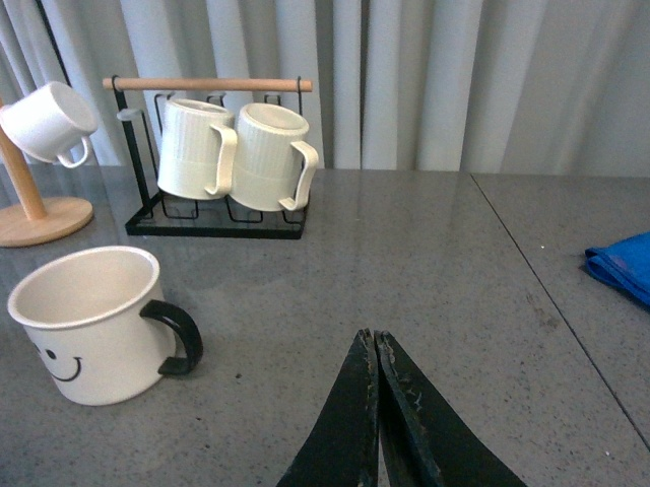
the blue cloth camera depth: 415 mm
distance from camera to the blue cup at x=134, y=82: no blue cup in view
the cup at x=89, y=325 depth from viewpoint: 252 mm
